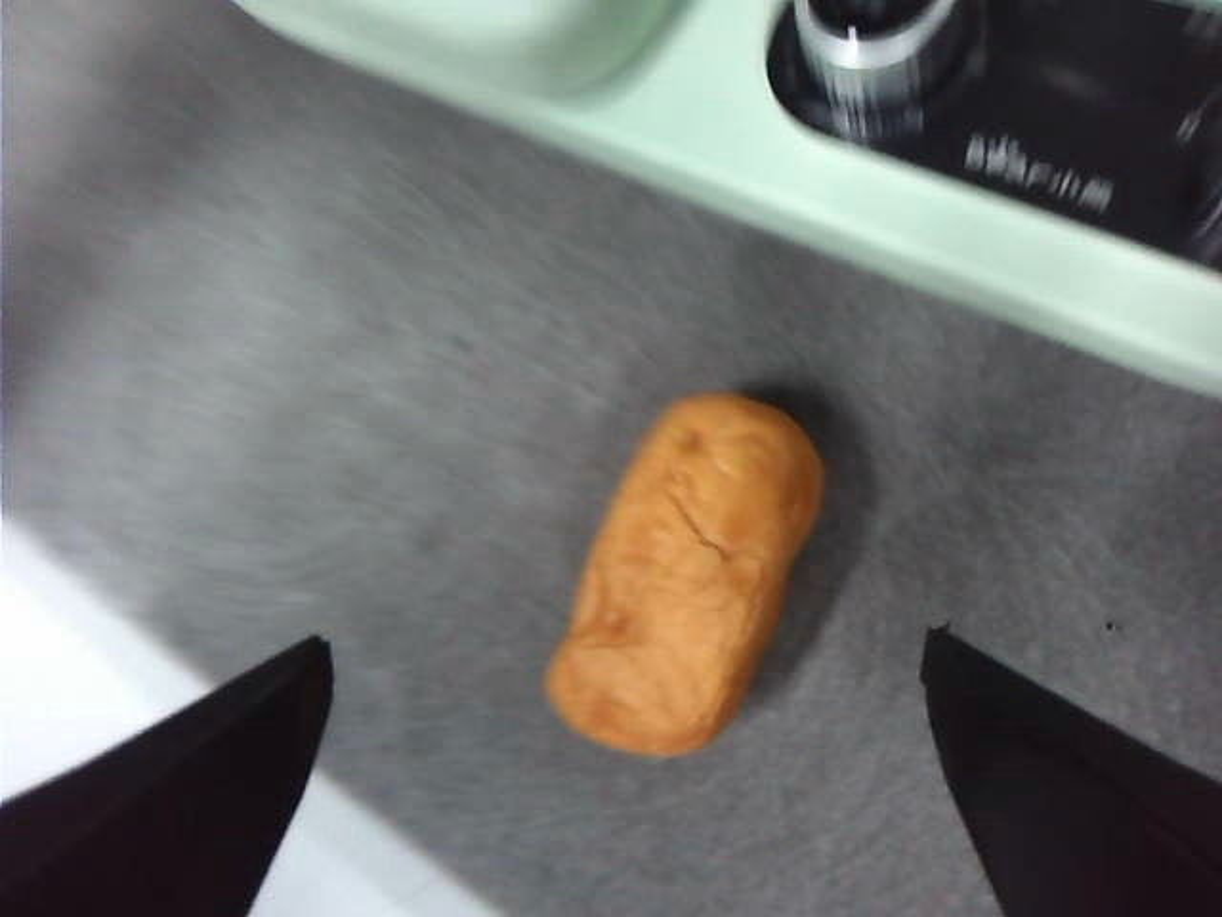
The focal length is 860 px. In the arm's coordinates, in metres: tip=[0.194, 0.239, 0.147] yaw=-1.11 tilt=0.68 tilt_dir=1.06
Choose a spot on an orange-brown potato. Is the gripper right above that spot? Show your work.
Orange-brown potato: pixel (715, 507)
Spot straight below the gripper: (783, 642)
Offset right in the image ≈ -0.010 m
Offset up in the image ≈ 0.031 m
Image right, in the arm's axes = (cos(yaw), sin(yaw)) = (cos(-1.11), sin(-1.11)) = (0.445, -0.896)
Image up, in the arm's axes = (-sin(yaw), cos(yaw)) = (0.896, 0.445)
Move = offset right × image right + offset up × image up = -0.010 × (0.445, -0.896) + 0.031 × (0.896, 0.445) = (0.023, 0.023) m
New position = tip + move = (0.194, 0.239) + (0.023, 0.023) = (0.217, 0.262) m
Distance to move = √(0.023² + 0.023²) = 0.033 m
Lined up (within 0.02 m)? 0.033 ≥ 0.02, so no
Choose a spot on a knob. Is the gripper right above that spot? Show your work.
Knob: pixel (875, 56)
Spot straight below the gripper: (783, 642)
Offset right in the image ≈ 0.031 m
Offset up in the image ≈ 0.117 m
Image right, in the arm's axes = (cos(yaw), sin(yaw)) = (cos(-1.11), sin(-1.11)) = (0.445, -0.896)
Image up, in the arm's axes = (-sin(yaw), cos(yaw)) = (0.896, 0.445)
Move = offset right × image right + offset up × image up = 0.031 × (0.445, -0.896) + 0.117 × (0.896, 0.445) = (0.119, 0.024) m
New position = tip + move = (0.194, 0.239) + (0.119, 0.024) = (0.313, 0.263) m
Distance to move = √(0.119² + 0.024²) = 0.121 m
Lined up (within 0.02 m)? 0.121 ≥ 0.02, so no
